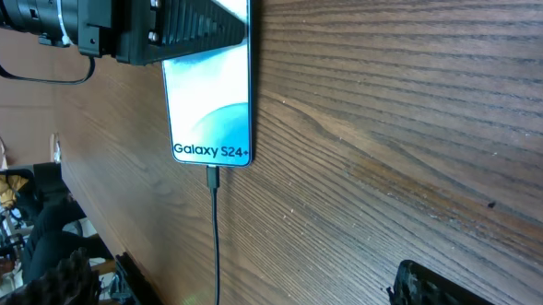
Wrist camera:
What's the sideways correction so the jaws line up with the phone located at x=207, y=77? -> 0.036 metres to the left
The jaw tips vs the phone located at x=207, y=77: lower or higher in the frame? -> lower
